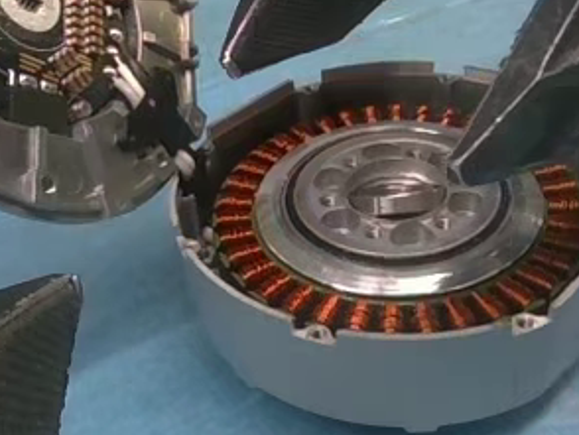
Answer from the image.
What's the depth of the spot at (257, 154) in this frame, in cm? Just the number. 18.2
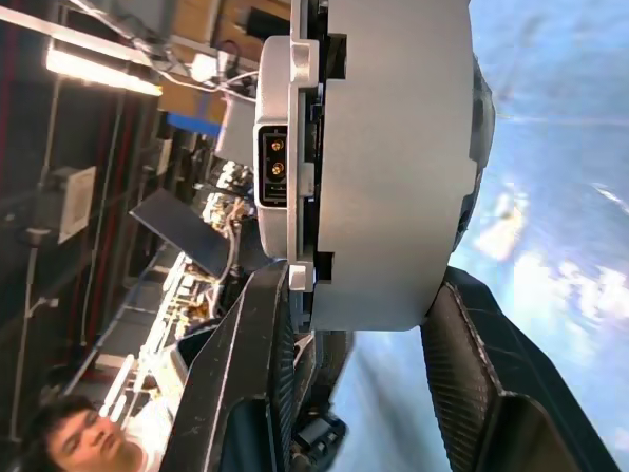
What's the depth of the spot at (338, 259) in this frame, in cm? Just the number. 7.7
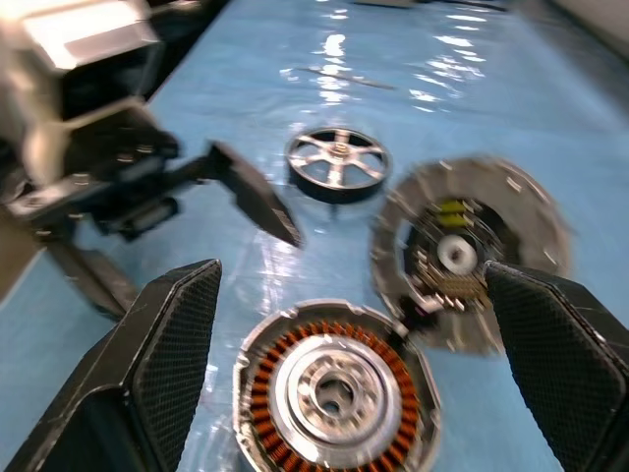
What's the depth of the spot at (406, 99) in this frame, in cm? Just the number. 45.6
